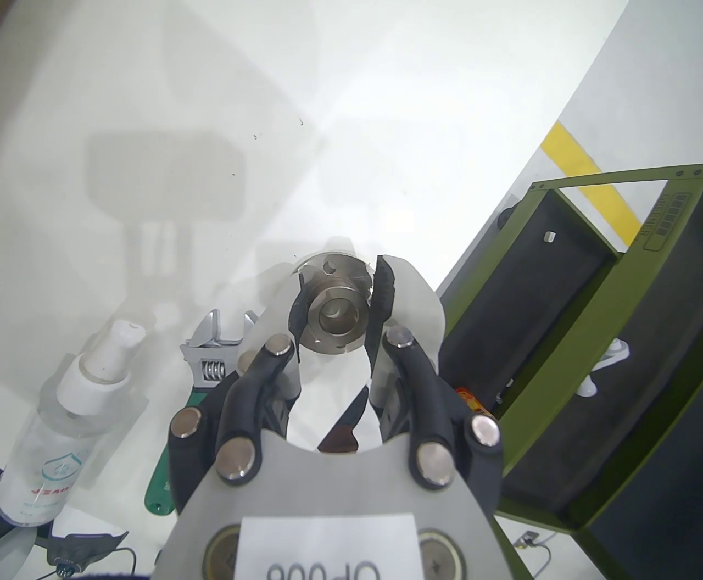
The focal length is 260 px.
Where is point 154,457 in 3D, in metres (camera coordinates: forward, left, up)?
(0.154, 0.113, -0.108)

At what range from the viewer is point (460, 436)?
0.209 ft

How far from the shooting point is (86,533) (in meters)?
0.166

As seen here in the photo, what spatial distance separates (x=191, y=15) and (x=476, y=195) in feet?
0.526

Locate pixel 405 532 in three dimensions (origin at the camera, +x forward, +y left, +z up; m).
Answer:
(0.045, -0.012, -0.046)

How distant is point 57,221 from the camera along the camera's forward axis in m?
0.120

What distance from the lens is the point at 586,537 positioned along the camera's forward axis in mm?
446

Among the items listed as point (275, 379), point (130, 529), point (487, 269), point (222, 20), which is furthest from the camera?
point (487, 269)

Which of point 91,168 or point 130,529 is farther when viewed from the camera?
point 130,529

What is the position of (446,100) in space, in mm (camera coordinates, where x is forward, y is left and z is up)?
(127, -54, 91)

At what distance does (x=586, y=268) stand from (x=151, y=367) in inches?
40.28

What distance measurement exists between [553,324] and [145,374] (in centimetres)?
96.1

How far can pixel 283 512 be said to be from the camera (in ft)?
0.161

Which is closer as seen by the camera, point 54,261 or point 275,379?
point 275,379

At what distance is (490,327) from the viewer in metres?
0.714

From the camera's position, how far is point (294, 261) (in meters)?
0.136

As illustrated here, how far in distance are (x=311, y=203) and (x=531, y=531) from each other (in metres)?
1.759

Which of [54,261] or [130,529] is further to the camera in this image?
[130,529]

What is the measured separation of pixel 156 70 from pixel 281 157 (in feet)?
0.216

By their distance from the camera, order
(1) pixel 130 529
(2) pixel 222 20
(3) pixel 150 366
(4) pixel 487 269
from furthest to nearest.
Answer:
1. (4) pixel 487 269
2. (1) pixel 130 529
3. (3) pixel 150 366
4. (2) pixel 222 20

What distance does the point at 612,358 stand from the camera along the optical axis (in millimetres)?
392

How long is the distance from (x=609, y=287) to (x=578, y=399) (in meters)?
0.203

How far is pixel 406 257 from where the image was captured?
0.143 meters
